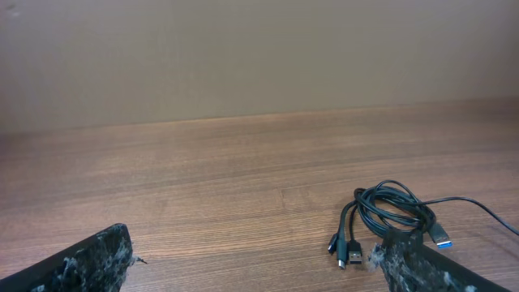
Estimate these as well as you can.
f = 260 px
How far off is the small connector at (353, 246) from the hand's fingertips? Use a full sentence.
From the end effector fingertips to the small connector at (353, 246) it is 8.9 inches.

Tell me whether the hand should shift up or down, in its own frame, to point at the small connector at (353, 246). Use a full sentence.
In the gripper's own frame, the vertical direction toward the small connector at (353, 246) is down.

